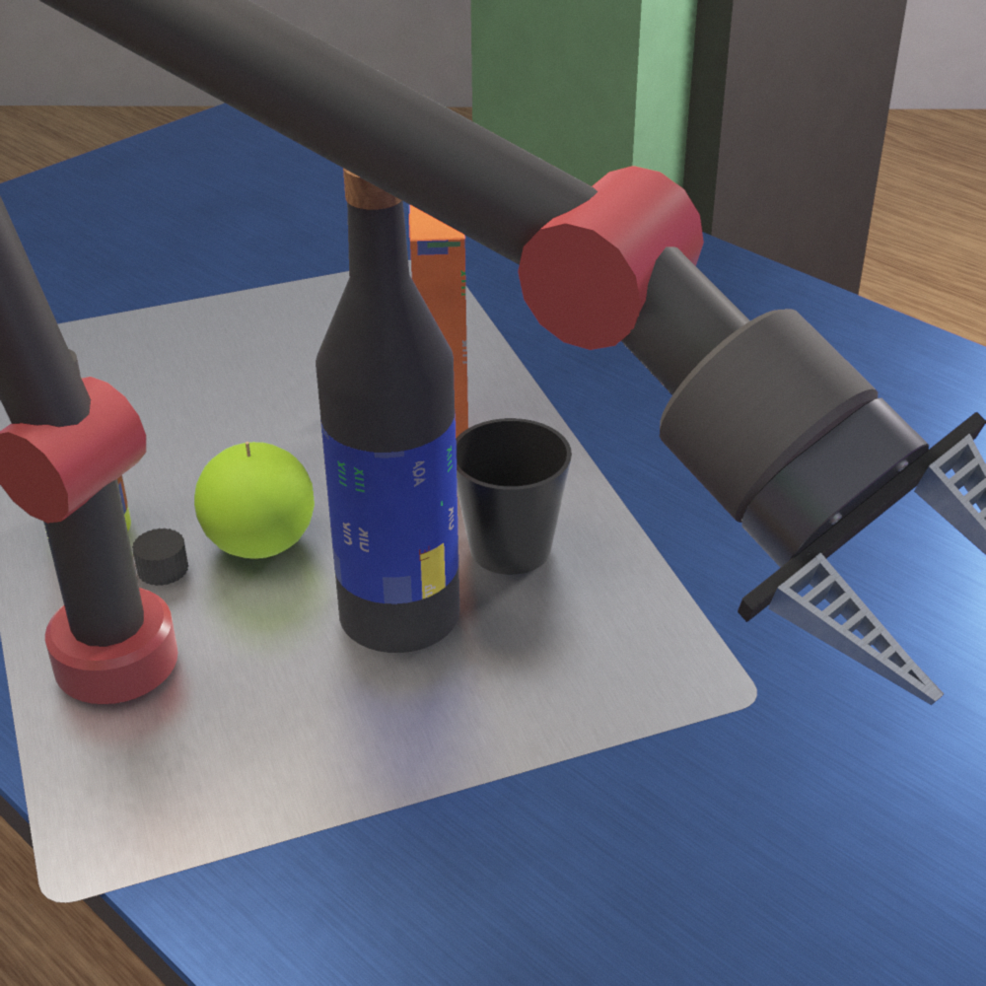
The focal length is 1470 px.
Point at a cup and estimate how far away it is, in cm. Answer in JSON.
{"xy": [515, 513], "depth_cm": 90.8}
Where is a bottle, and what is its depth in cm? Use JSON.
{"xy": [388, 441], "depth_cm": 79.6}
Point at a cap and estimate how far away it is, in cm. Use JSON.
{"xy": [160, 556], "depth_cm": 93.3}
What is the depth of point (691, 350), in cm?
57.5
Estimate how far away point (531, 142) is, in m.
2.031
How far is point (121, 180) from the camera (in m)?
1.416
